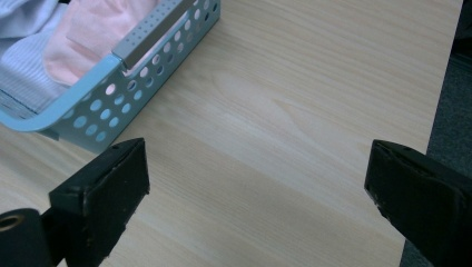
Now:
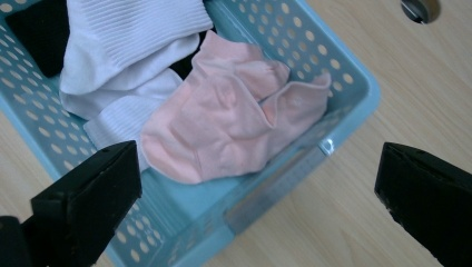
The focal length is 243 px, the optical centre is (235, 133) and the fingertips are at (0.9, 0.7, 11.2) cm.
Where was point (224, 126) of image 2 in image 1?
[121, 28]
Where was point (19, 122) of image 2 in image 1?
out of view
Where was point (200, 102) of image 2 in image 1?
[90, 9]
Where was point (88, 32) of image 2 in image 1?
out of view
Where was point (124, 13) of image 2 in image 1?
out of view
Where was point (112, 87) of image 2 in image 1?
[9, 34]
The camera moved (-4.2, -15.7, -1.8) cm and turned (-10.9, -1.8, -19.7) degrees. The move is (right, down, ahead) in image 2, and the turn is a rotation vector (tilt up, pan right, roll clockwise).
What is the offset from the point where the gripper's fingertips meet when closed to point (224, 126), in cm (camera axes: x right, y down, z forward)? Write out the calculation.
Match in image 1: (121, 28)
Lens distortion: small
Without the rotation = (121, 28) rotated by (10.9, 1.8, 19.7) degrees = (171, -67)
Parallax in y = -67 − 126 = -193 px
Pixels from centre = -67 − 133 = -200 px
Depth = (focal length × move down − pixels from centre × move ahead) ÷ parallax = (243 × (-15.7) − (-200) × (-1.8)) ÷ (-193) = (-3815.1 − 360) ÷ (-193) = -4175.1 ÷ (-193) = 21.6 cm
Right of the camera = (x − centre x) × depth ÷ focal length = (224 − 235) × 21.6 ÷ 243 = -1.0 cm
Down from the camera = (y − centre y) × depth ÷ focal length = (126 − 133) × 21.6 ÷ 243 = -0.6 cm
From the fingertips = (right, down, depth) − fingertips = (-1.0, -0.6, 21.6) − (0.9, 0.7, 11.2) = (-1.9, -1.3, 10.4) cm
Between the fingers? no
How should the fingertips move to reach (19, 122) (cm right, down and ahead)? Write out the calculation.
Match in image 1: out of view, so can't triangulate
Estimated depth ≈ 15.1 cm
Right of the camera ≈ -13.6 cm
Down from the camera ≈ -0.7 cm
From the fingertips = (right, down, depth) − fingertips = (-13.6, -0.7, 15.1) − (0.9, 0.7, 11.2) = (-14.5, -1.4, 3.9) cm
Between the fingers? no
